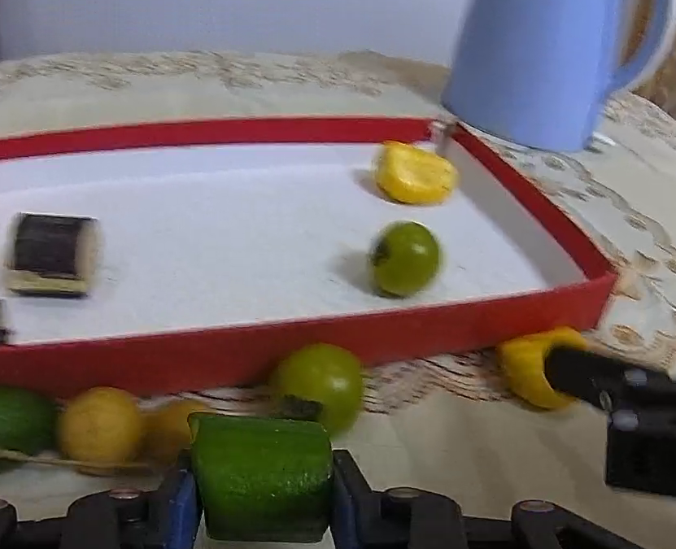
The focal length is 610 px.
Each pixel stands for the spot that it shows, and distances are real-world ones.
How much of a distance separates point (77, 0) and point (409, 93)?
0.905 m

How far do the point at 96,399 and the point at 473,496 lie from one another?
0.135 metres

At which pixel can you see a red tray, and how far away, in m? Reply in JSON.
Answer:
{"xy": [237, 352], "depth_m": 0.213}

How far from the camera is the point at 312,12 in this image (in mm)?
1187

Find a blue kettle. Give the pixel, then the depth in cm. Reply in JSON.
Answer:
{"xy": [546, 23], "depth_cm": 48.4}

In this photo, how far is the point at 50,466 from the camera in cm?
18.0

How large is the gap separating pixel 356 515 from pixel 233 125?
0.301 meters

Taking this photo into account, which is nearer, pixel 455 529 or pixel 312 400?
pixel 455 529

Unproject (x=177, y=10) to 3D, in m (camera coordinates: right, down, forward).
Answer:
(-0.319, -0.556, 1.158)

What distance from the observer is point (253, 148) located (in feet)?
1.228

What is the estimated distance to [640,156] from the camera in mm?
580

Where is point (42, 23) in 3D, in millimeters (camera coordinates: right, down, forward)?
(-625, -563, 1140)

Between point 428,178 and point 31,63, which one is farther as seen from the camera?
point 31,63

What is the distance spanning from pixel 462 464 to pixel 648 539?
0.082 meters

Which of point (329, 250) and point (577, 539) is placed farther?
point (329, 250)

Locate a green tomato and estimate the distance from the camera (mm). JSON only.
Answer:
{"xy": [403, 259], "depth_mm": 277}

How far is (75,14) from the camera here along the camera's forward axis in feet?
3.736

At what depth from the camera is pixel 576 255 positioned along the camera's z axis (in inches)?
12.41

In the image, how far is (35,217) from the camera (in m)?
0.238

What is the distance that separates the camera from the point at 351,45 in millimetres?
1233
